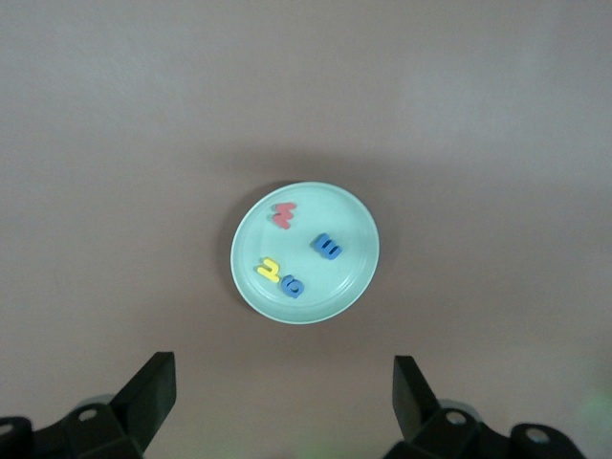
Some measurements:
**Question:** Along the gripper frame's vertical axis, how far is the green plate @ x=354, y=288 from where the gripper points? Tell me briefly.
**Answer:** It's 4.7 cm down.

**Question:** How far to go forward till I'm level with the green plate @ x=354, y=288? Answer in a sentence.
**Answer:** The axial distance from the jaws to the green plate @ x=354, y=288 is 35.9 cm.

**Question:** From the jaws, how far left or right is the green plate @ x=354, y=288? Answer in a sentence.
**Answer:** Measured left/right from the fingertips, the green plate @ x=354, y=288 sits 7.4 cm to the right.

